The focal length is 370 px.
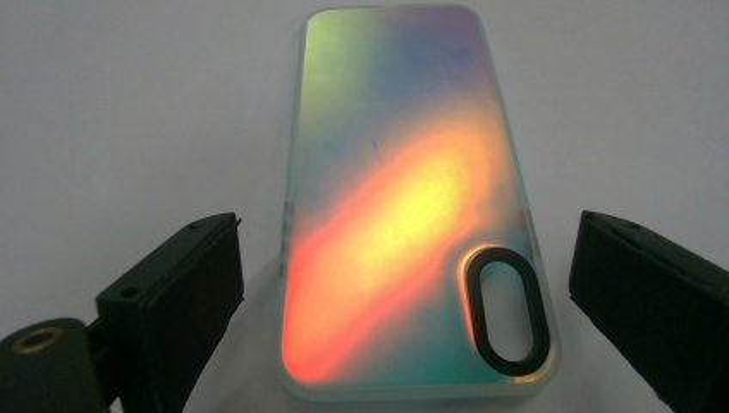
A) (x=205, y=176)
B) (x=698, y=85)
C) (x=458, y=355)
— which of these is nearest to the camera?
(x=458, y=355)

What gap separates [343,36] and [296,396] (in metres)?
0.138

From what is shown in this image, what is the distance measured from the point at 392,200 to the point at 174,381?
0.081 metres

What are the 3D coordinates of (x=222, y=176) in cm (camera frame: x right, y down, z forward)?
(-5.0, -1.1, 13.1)

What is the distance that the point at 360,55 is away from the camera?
0.508 feet

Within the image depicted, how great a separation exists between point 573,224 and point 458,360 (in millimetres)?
62

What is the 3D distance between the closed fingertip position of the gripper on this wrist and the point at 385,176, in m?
0.024

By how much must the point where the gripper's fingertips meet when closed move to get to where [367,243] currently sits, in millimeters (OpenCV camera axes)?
(-9, 4, 4)

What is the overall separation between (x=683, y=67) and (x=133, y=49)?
0.236 metres

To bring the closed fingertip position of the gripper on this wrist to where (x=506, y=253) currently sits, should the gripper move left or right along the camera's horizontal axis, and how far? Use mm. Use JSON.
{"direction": "right", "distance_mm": 35}

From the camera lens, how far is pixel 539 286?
11.3 cm

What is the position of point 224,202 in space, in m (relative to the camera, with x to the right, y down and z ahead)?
(-0.048, -0.002, 0.126)

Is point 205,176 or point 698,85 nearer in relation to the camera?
point 205,176

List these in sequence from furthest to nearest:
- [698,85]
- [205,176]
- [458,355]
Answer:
[698,85] > [205,176] > [458,355]

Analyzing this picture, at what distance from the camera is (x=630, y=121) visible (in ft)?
0.474

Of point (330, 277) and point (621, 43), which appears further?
point (621, 43)

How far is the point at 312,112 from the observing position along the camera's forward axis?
0.466ft

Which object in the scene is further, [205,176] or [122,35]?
[122,35]

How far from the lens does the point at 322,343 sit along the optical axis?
10.4 centimetres

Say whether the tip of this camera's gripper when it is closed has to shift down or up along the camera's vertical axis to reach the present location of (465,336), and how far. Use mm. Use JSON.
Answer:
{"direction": "down", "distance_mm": 29}

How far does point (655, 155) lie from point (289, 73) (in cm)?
14.5

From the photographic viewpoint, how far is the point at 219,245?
3.04 inches

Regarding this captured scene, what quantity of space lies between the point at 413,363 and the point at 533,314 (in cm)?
3.9

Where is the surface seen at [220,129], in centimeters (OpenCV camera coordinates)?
(-5.4, -2.9, 14.0)

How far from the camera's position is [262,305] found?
11.0 cm

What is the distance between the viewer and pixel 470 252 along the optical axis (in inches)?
4.61

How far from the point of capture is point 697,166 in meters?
0.136
